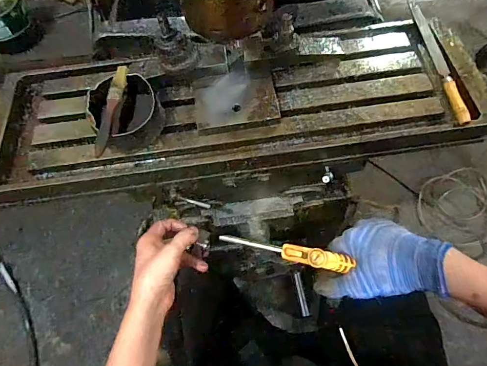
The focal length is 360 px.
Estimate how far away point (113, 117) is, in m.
0.503
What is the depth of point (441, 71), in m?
0.582
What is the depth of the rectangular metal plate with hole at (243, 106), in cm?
56.1
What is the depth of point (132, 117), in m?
0.513
